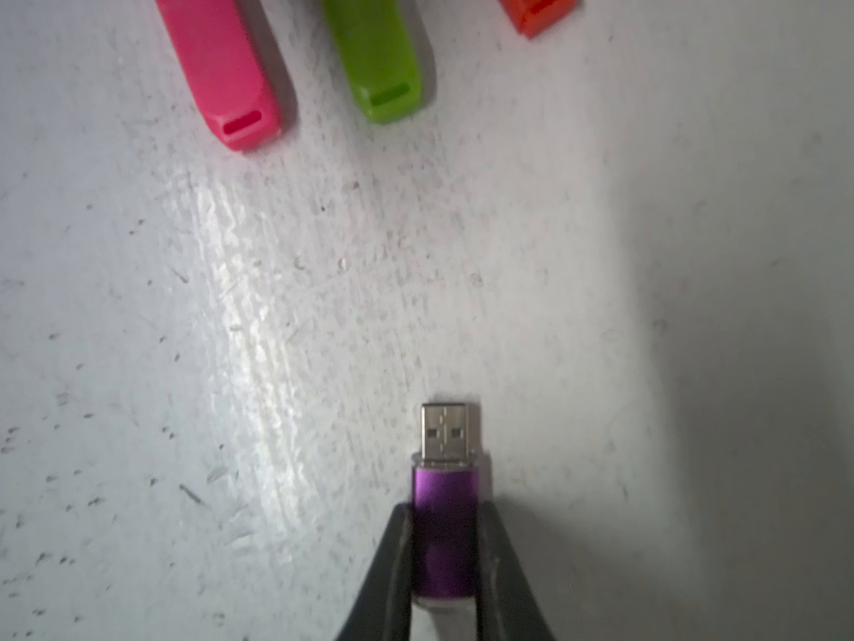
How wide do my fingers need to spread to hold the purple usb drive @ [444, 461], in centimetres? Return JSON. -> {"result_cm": 1.6}
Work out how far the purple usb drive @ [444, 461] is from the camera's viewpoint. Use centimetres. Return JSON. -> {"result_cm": 9.3}
